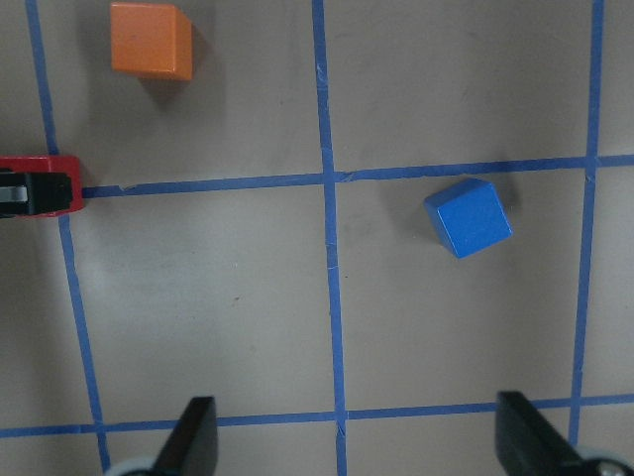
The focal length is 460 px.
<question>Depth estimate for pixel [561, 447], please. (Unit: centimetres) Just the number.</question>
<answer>11.1</answer>
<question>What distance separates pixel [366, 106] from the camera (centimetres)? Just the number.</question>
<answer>40.3</answer>
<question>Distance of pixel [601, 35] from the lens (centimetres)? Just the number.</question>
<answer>39.0</answer>
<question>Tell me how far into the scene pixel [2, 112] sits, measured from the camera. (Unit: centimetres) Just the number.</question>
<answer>40.3</answer>
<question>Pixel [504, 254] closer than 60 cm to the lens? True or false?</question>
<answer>True</answer>
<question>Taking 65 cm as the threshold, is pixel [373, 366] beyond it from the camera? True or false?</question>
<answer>False</answer>
